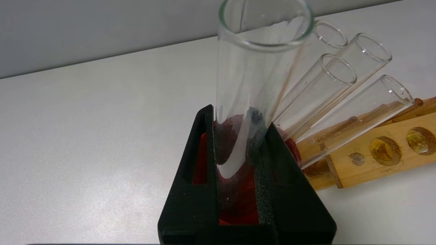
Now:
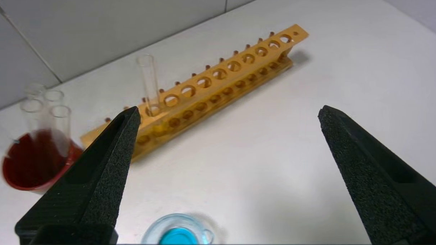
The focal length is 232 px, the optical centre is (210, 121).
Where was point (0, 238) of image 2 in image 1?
[145, 230]
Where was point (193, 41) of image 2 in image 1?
[431, 16]
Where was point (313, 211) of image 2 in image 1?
out of view
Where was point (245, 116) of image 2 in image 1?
out of view
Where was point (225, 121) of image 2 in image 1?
out of view
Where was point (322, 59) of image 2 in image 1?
out of view
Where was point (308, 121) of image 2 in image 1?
out of view
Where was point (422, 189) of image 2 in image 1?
on the gripper
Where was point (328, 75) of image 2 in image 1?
out of view
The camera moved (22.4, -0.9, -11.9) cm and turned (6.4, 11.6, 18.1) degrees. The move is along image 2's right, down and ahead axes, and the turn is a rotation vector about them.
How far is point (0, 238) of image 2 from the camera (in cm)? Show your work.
In image 1: (145, 230)
Lens distortion: small
With the camera's turn undone = (145, 230) rotated by (-6.4, -11.6, -18.1) degrees = (133, 298)
Disparity in x = 133 − 0 = 133 px
Pixels from centre = 133 − 210 = -77 px
Depth = (focal length × move right − pixels from centre × move ahead) / disparity = (232 × 22.4 − (-77) × (-11.9)) / 133 = (5196.8 − 916.3) / 133 = 4280.5 / 133 = 32.2 cm
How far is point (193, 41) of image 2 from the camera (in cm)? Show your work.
In image 1: (431, 16)
Lens distortion: small
With the camera's turn undone = (431, 16) rotated by (-6.4, -11.6, -18.1) degrees = (317, 12)
Disparity in x = 317 − 193 = 124 px
Pixels from centre = 317 − 210 = 107 px
Depth = (focal length × move right − pixels from centre × move ahead) / disparity = (232 × 22.4 − 107 × (-11.9)) / 124 = (5196.8 − (-1273.3)) / 124 = 6470.1 / 124 = 52.2 cm
